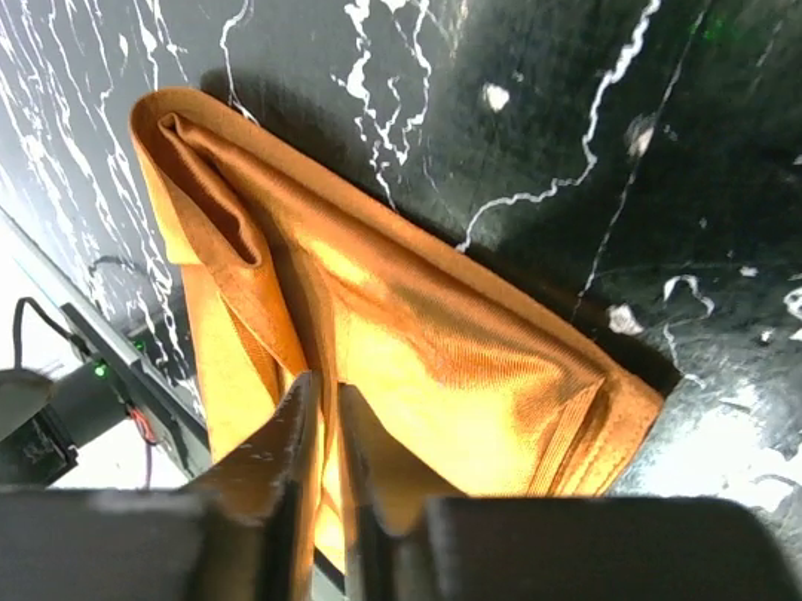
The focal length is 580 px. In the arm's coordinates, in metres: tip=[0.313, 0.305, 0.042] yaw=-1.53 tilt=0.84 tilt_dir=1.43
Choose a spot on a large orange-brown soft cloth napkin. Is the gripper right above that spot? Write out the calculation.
Large orange-brown soft cloth napkin: at (308, 278)
Where the gripper would land: (391, 343)
Offset right in the picture ≈ -0.032 m
Offset up in the picture ≈ 0.005 m
Picture right, in the arm's axes = (cos(yaw), sin(yaw)) = (cos(-1.53), sin(-1.53)) = (0.041, -0.999)
Picture up, in the arm's axes = (-sin(yaw), cos(yaw)) = (0.999, 0.041)
Move = offset right × picture right + offset up × picture up = -0.032 × (0.041, -0.999) + 0.005 × (0.999, 0.041) = (0.004, 0.032) m
Goal = tip + move = (0.313, 0.305) + (0.004, 0.032) = (0.317, 0.337) m
Length of the move = √(0.004² + 0.032²) = 0.032 m
Lined up (within 0.02 m)? 0.032 ≥ 0.02, so no
